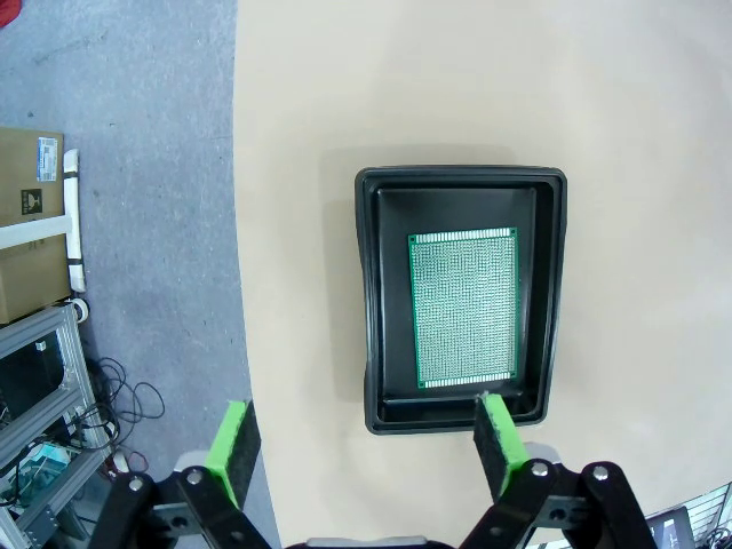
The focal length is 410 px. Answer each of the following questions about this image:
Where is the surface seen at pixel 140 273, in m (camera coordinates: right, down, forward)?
(-0.726, -0.019, 1.186)

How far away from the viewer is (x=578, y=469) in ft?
1.103

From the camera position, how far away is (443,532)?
353mm

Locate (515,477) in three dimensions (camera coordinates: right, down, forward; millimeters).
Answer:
(41, 54, 99)

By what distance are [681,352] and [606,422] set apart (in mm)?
100

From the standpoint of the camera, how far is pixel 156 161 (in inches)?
43.38

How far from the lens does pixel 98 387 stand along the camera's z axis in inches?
49.63

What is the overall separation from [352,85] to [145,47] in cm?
117.9

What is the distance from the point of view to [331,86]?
0.870 feet

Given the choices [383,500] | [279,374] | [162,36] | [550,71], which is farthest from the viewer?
[162,36]

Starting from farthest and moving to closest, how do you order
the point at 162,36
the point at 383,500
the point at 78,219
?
the point at 78,219
the point at 162,36
the point at 383,500

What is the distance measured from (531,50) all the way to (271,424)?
1.185 ft

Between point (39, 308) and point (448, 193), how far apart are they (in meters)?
1.353

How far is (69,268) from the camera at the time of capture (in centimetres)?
117.0

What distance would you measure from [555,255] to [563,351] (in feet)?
0.308

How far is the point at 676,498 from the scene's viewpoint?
0.352m

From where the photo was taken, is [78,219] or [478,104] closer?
[478,104]

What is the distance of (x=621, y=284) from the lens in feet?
0.961

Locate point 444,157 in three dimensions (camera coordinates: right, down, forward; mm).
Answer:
(54, -85, 275)

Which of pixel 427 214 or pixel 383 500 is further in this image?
pixel 383 500

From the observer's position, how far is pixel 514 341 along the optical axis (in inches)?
11.91

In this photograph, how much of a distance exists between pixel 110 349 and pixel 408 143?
1.407 m

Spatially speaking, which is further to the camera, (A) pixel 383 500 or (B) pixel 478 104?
(A) pixel 383 500
